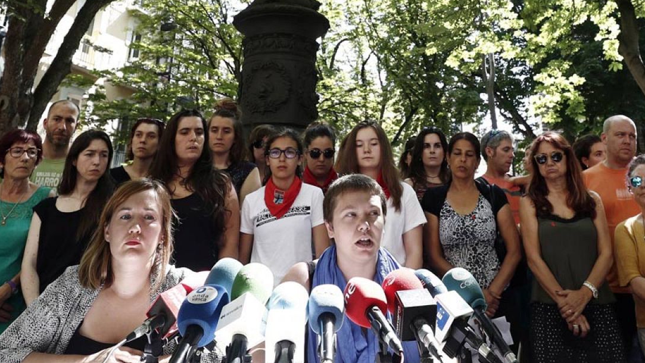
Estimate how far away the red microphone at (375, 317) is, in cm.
165.8
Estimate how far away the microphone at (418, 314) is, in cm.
151.2
